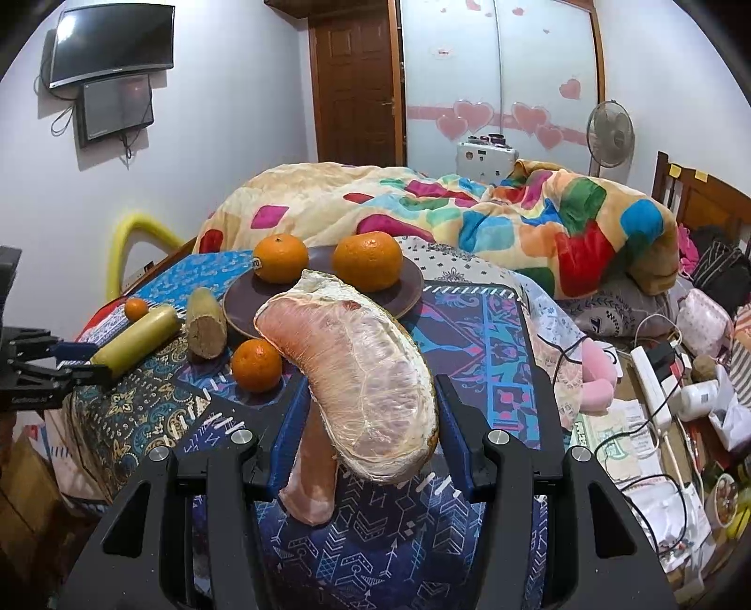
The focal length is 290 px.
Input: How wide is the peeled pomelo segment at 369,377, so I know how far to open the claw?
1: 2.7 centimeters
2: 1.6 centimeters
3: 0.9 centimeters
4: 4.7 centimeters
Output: 4
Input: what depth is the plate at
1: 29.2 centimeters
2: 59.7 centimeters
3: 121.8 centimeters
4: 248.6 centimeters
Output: 1
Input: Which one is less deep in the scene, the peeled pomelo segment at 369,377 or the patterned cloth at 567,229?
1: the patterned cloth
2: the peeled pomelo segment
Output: 2
